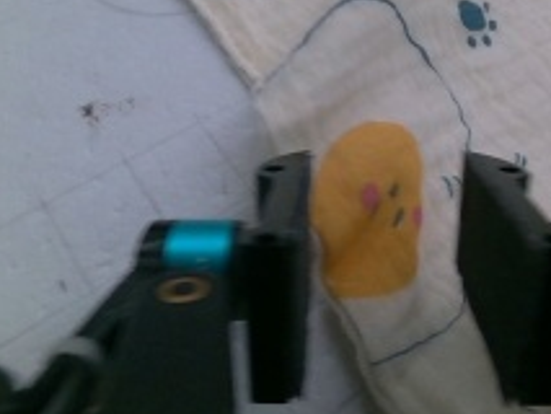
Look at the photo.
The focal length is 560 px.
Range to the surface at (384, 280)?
121 mm
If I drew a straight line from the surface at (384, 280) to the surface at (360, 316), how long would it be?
9 mm
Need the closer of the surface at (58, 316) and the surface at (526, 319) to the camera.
The surface at (526, 319)
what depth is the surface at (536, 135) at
139 mm
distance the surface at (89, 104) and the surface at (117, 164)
20 mm
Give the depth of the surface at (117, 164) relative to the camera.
135 mm
